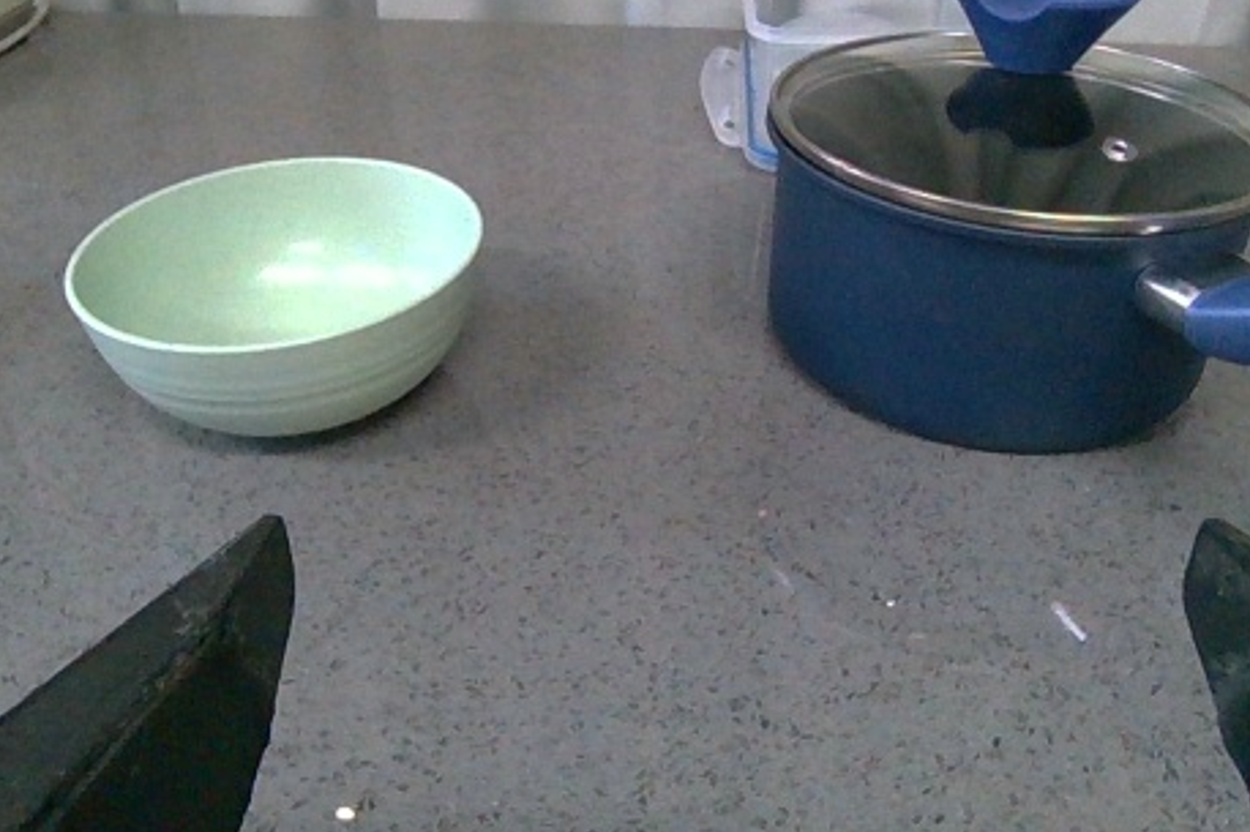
Operator: need width of the green bowl @ (274, 295)
Use cm. Leave out the unit.
Robot: 12.5
Operator: Give the depth of the green bowl @ (274, 295) relative to the camera. Use cm. Leave out the unit.
Robot: 41.8
